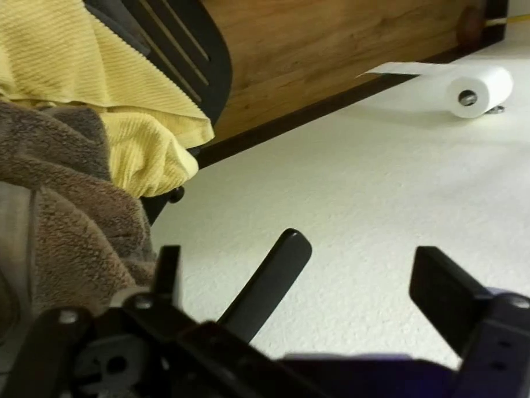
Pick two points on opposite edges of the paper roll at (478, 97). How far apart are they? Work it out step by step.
True span ≈ 12.8 cm
Edges: (478, 66), (478, 116)
Span in the image = 116 − 66 = 50 px
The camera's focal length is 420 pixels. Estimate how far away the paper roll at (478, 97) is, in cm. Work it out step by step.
Depth = focal length × true span / span in the image = 420 × 12.8 / 50 = 107.5 cm
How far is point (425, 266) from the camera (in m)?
0.153
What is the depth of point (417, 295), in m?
0.159
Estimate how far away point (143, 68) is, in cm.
56.4
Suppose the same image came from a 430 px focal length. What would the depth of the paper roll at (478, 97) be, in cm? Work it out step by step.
Depth = focal length × true span / span in the image = 430 × 12.8 / 50 = 110.1 cm
